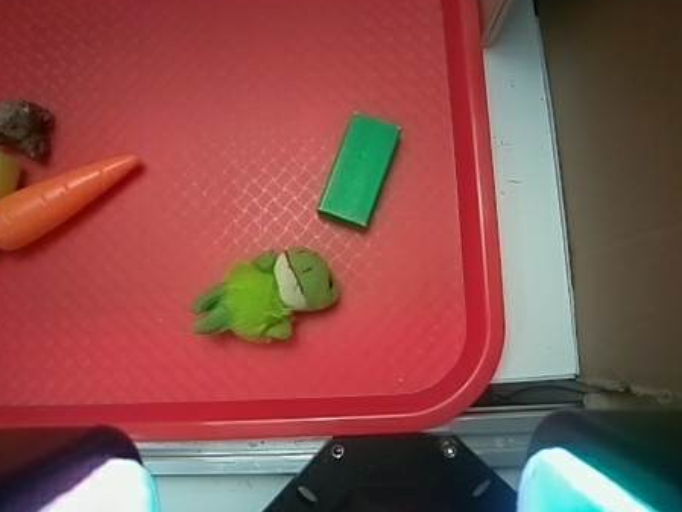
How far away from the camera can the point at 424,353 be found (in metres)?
0.289

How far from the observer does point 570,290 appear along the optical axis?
0.970 feet

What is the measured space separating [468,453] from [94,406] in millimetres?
212

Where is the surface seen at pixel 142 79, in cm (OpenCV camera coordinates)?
(-12.3, -11.0, 30.6)

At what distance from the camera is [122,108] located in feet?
0.995

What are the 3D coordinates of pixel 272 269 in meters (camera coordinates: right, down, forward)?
(-0.036, 0.007, 0.267)

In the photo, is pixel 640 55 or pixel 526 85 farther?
pixel 526 85

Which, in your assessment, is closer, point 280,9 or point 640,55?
point 640,55

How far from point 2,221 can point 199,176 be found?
0.117m

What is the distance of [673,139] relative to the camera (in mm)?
209

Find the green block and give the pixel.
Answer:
(362, 170)

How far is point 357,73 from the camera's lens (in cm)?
30.9

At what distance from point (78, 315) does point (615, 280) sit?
298mm

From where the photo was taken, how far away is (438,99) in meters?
0.308

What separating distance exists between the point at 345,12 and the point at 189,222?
0.162 meters

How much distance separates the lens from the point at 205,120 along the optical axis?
11.95 inches

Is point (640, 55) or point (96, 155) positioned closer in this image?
point (640, 55)

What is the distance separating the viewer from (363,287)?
0.293 meters
